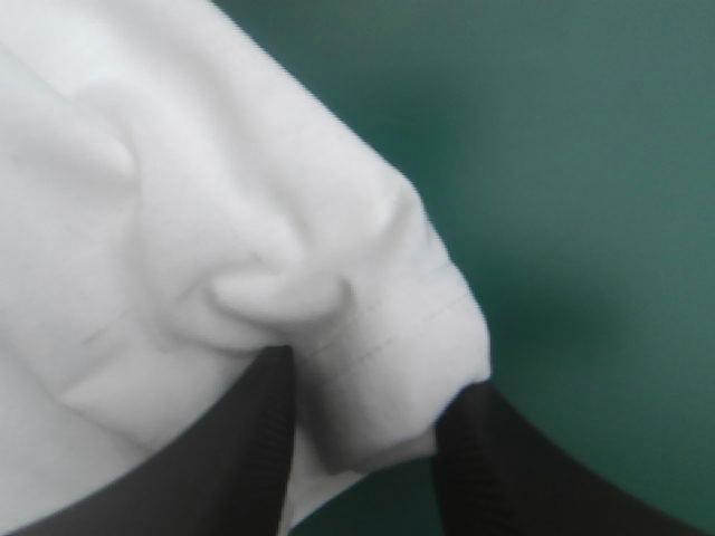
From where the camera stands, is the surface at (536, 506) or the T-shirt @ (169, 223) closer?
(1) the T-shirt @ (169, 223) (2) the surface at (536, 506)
2
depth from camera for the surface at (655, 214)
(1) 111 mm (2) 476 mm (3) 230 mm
1
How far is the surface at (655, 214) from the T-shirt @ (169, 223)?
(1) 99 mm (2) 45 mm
1
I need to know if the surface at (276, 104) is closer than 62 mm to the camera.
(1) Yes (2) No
2
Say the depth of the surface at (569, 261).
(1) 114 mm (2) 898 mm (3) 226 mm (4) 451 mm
1
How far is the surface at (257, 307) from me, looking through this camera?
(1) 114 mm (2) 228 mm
1
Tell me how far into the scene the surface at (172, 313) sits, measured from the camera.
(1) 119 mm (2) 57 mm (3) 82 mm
1
